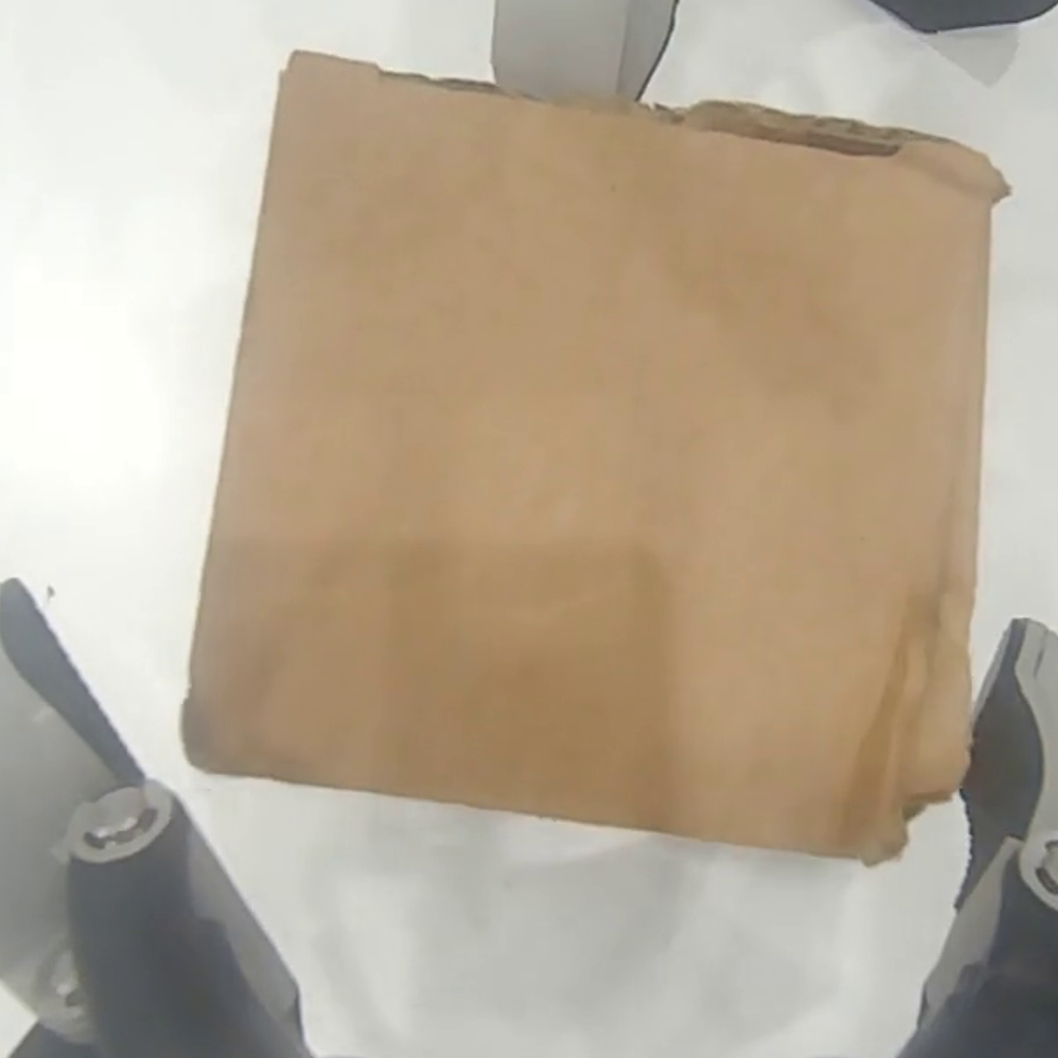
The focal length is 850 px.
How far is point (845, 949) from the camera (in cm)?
16.9
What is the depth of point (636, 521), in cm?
10.2
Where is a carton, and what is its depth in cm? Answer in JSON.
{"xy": [590, 456], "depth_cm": 10.2}
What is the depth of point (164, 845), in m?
0.08
